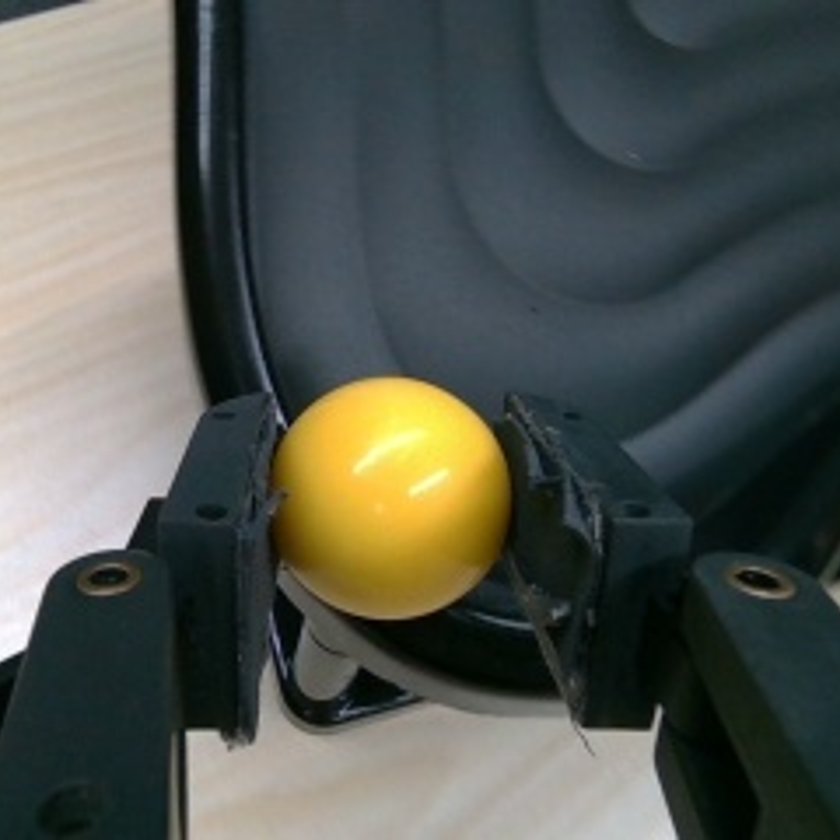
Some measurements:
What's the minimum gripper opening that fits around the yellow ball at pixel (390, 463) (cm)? Around 2.8 centimetres, I'd say.
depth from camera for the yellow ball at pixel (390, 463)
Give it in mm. It's roughly 92 millimetres from the lens.
